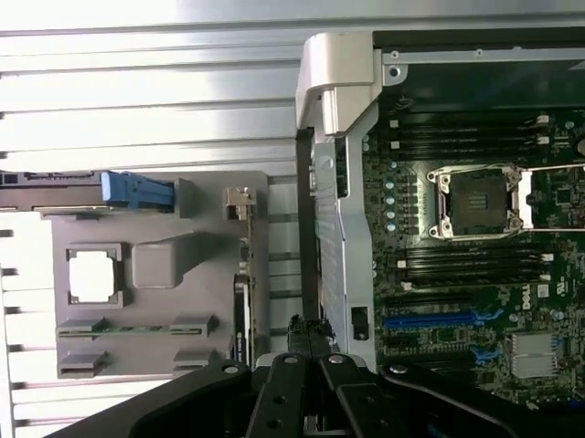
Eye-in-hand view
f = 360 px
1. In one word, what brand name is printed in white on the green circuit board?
Dell
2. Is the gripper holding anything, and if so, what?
The gripper does not appear to be holding anything.
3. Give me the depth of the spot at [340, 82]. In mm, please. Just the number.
202
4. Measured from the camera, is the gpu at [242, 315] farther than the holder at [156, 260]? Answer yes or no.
Yes.
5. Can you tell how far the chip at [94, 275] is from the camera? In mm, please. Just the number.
347
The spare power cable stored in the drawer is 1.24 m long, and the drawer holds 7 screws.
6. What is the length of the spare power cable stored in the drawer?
1.24 m
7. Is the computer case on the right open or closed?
Open, with its insides exposed
